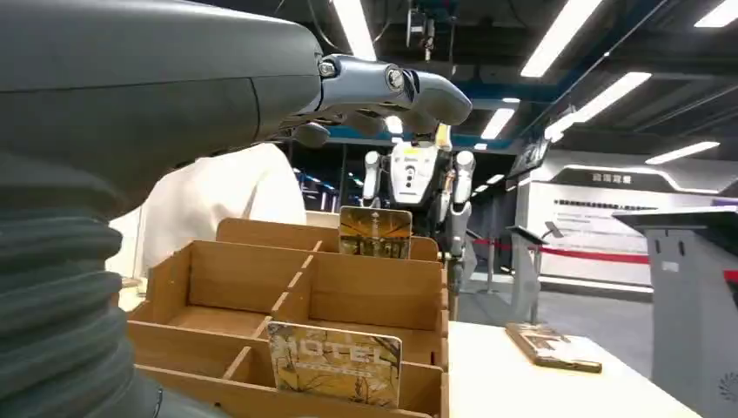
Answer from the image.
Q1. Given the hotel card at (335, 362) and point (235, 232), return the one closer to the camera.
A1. The hotel card at (335, 362) is closer to the camera.

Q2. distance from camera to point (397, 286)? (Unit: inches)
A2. Around 10.9in.

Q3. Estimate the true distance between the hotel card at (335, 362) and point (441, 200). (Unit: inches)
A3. About 95.1in, straight-line.

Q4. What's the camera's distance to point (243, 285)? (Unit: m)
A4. Looks like 0.287m.

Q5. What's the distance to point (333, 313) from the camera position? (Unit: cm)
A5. 28.3cm from the camera.

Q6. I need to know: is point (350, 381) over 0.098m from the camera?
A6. yes

